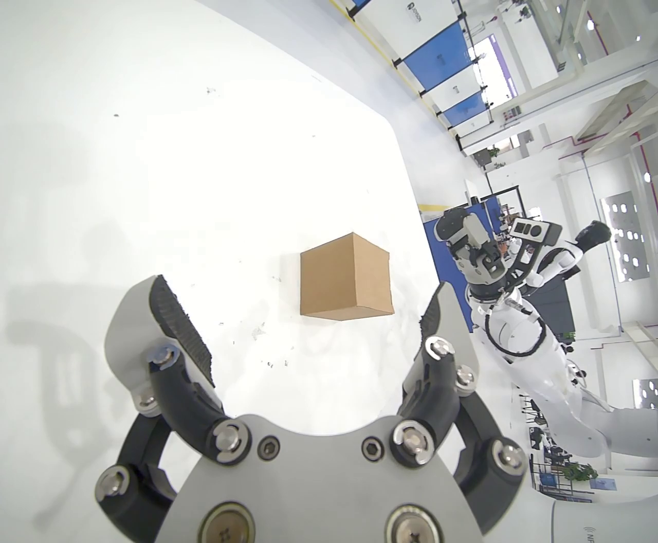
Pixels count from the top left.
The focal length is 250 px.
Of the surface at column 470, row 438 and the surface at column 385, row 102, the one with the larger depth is the surface at column 385, row 102.
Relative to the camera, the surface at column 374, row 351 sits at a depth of 0.392 m.
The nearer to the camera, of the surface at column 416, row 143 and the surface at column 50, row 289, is the surface at column 50, row 289.
